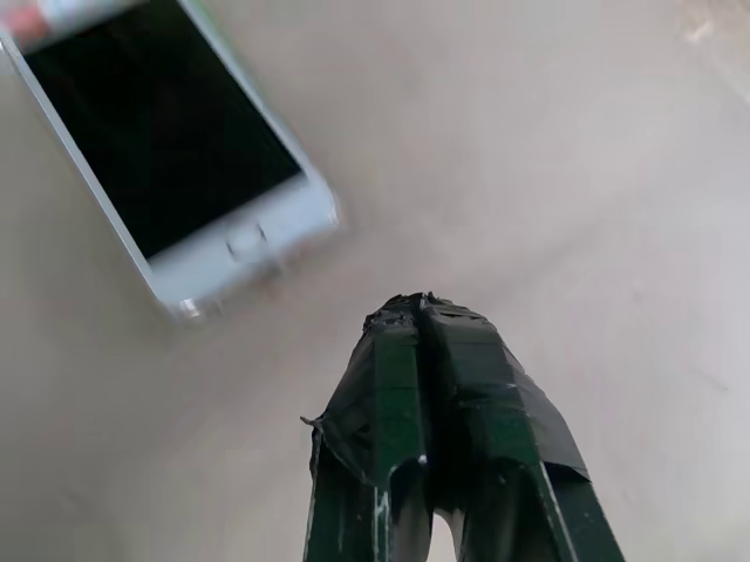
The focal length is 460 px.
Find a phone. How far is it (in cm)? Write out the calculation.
Pixel: (206, 228)
Opposite edges: (85, 180), (247, 77)
Span in pixels = √((247 − 85)² + (180 − 77)²) = 192 px
Real span ≈ 6.0 cm
Distance = focal length × real span ÷ span in pixels = 460 × 6.0 ÷ 192 = 14.4 cm
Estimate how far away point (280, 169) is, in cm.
14.2
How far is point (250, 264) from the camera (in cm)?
13.6
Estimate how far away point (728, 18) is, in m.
0.186
